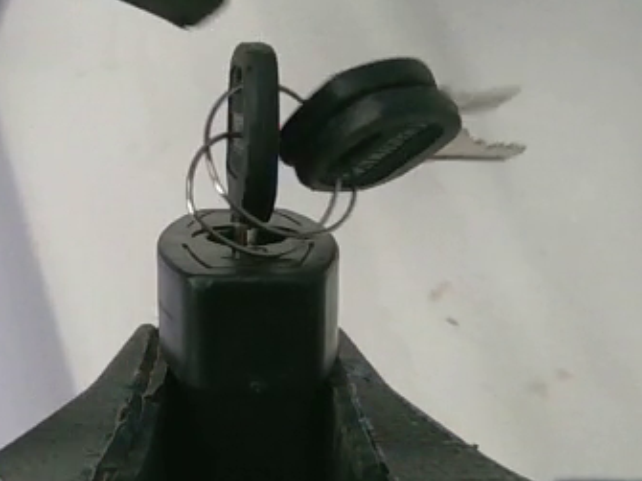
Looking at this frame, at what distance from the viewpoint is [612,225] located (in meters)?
0.315

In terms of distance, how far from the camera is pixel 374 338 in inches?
16.48

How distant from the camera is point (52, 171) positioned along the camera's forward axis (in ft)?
2.327

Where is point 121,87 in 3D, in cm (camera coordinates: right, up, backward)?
(-16.0, 12.3, -59.3)

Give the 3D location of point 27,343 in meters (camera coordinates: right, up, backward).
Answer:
(-0.299, -0.105, -0.741)

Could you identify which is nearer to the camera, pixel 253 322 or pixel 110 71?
pixel 253 322

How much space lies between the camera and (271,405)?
4.09 inches

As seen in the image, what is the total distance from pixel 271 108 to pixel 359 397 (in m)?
0.045

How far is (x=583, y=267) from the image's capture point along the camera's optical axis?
326mm

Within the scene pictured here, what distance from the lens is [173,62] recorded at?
535 millimetres

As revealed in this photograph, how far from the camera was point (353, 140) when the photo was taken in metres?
0.112

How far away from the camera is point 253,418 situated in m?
0.104

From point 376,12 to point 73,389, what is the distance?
51.3cm

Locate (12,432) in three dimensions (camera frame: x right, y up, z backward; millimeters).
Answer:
(-297, -185, -696)

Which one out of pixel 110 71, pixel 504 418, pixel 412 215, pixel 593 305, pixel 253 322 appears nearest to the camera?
pixel 253 322

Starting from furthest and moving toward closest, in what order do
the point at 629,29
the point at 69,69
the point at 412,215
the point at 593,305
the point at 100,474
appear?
1. the point at 69,69
2. the point at 412,215
3. the point at 593,305
4. the point at 629,29
5. the point at 100,474

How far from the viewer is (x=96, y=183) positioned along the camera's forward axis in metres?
0.643

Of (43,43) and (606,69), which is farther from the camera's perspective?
(43,43)

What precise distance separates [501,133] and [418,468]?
0.939 feet

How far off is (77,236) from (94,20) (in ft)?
0.646

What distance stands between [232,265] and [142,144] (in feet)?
1.637

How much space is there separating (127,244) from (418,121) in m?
0.536

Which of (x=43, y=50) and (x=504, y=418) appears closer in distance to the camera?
(x=504, y=418)
